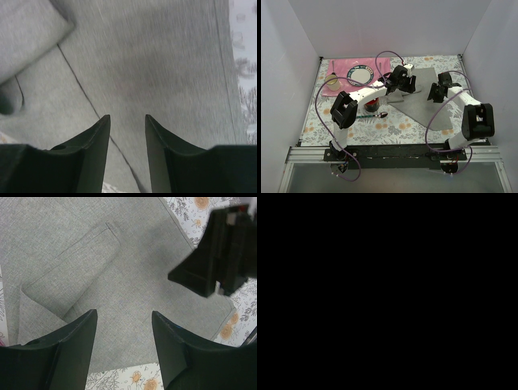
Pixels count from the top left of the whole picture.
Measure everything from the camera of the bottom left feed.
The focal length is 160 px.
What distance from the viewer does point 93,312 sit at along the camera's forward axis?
0.135 m

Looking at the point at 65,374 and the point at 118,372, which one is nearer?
the point at 65,374

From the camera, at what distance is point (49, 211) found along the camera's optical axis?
0.789ft

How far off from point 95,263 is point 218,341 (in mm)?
326

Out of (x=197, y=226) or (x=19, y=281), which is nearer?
(x=19, y=281)

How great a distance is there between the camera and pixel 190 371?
0.061 metres

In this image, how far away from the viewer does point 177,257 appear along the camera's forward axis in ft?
1.050

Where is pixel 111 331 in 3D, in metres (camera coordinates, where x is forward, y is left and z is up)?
(0.275, 0.025, -0.064)

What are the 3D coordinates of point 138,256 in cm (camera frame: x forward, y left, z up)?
(29.1, -2.4, 7.2)

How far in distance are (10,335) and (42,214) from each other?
18.4cm

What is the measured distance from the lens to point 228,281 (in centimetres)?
17.6

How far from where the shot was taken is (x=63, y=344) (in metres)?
0.071

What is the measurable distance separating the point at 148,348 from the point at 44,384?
260mm

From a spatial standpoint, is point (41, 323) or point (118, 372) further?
point (118, 372)

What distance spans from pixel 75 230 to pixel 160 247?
0.160 m

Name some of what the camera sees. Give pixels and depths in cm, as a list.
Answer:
- napkin (136, 277): 29.0 cm

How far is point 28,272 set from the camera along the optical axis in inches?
9.12

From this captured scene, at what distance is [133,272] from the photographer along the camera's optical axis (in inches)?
11.35
